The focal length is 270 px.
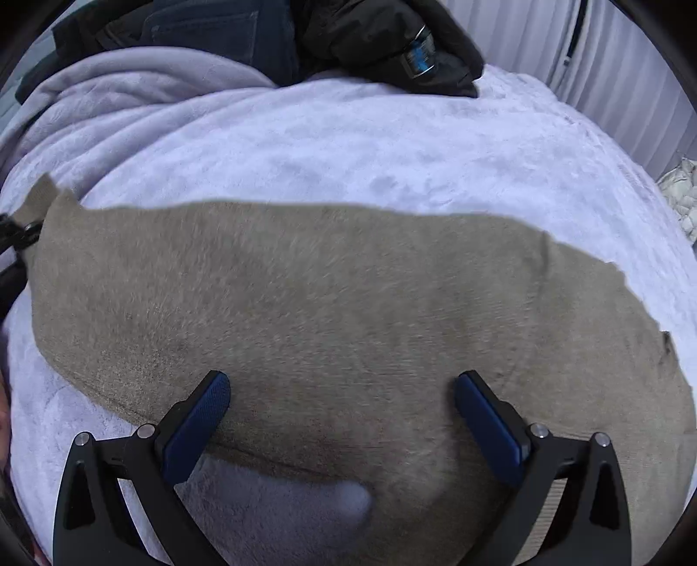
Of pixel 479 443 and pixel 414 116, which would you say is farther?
pixel 414 116

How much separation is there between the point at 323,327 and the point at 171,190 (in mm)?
151

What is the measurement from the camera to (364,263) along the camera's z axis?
13.5cm

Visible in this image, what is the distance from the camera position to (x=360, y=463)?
0.088 metres

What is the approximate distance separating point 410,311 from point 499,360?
5.3cm

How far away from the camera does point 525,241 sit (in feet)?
0.503

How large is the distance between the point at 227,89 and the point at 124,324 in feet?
1.088

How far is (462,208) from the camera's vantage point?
16.6 centimetres

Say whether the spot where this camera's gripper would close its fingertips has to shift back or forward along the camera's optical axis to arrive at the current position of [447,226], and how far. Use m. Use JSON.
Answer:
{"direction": "forward", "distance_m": 0.026}

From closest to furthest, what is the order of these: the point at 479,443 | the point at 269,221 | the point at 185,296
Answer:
the point at 479,443 → the point at 185,296 → the point at 269,221

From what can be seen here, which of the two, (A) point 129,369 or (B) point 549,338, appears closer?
(A) point 129,369

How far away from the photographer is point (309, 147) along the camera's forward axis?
7.49 inches

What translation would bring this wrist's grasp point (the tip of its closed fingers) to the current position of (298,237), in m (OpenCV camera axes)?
(-0.024, -0.069, 0.011)

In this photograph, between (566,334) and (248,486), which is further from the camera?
(566,334)

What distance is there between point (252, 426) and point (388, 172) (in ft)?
0.599

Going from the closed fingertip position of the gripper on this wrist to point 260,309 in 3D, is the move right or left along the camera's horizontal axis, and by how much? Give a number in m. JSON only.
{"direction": "left", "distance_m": 0.038}

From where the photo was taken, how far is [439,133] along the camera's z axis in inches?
9.13

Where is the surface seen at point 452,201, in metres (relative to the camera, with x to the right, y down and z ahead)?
(0.079, -0.068, 0.170)

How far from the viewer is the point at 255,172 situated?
0.548 ft

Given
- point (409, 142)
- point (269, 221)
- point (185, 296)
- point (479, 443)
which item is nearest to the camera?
point (479, 443)

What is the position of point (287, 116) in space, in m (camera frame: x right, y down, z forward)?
(-0.055, -0.186, 0.225)

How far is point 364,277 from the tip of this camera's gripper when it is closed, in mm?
48

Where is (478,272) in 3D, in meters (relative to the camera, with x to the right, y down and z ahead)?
(0.078, -0.014, 0.139)

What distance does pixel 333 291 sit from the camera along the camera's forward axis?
0.412 feet

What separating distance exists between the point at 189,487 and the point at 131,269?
122 millimetres

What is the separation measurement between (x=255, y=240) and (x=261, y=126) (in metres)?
0.154

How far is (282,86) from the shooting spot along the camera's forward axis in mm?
295
